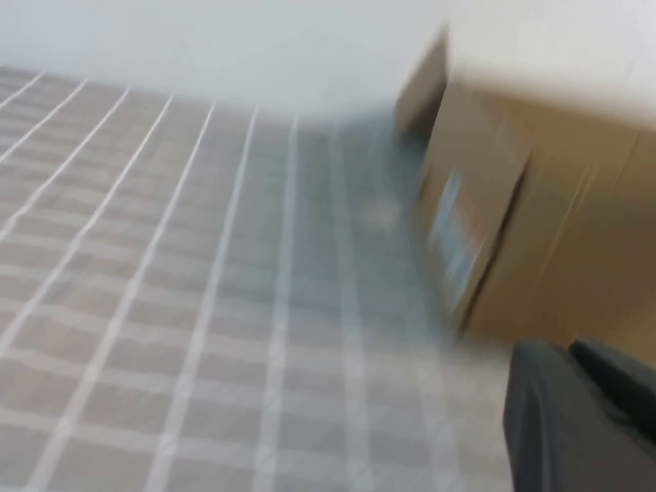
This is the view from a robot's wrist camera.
Input: Quick check: how far is the box at 533,236 from the surface at 84,126 in centimetres? Round it.
Output: 45 cm
Input: closest to cam between the surface at 568,446 and the box at 533,236?
Output: the surface at 568,446
Input: I'd like the distance from the camera to the surface at 84,126. In centimetres, please. Round it.
Output: 62 cm
